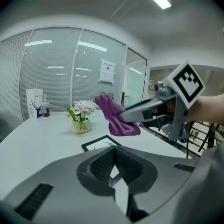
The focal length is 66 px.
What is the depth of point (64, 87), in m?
0.96
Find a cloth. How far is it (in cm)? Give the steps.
Position in the image: (117, 117)
Edges: (96, 96), (129, 135)
Apparent size = √((129 − 96)² + (135 − 96)²) = 51 px
True size ≈ 13.0 cm
Depth = focal length × true size ÷ apparent size = 66 × 13.0 ÷ 51 = 16.8 cm
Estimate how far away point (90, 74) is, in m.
1.12
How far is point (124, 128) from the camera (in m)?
0.14
